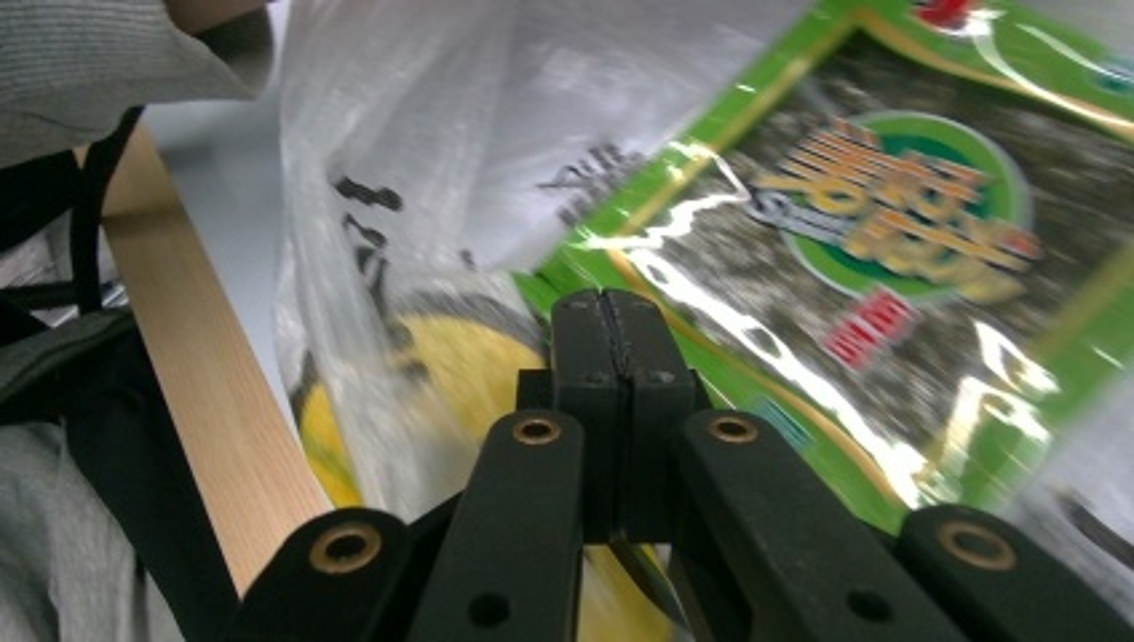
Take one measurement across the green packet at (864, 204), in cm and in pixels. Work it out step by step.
Real size ≈ 10.3 cm
Edges: (712, 106), (1116, 368)
Size in pixels = √((1116 - 712)² + (368 - 106)²) = 482 px
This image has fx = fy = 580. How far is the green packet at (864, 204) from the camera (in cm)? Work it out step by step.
Depth = focal length · real size / size in pixels = 580 · 10.3 / 482 = 12.4 cm
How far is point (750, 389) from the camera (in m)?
0.13
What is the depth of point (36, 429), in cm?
24.2
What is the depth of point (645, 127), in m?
0.18
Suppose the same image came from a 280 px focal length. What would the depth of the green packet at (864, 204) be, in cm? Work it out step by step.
Depth = focal length · real size / size in pixels = 280 · 10.3 / 482 = 6.0 cm
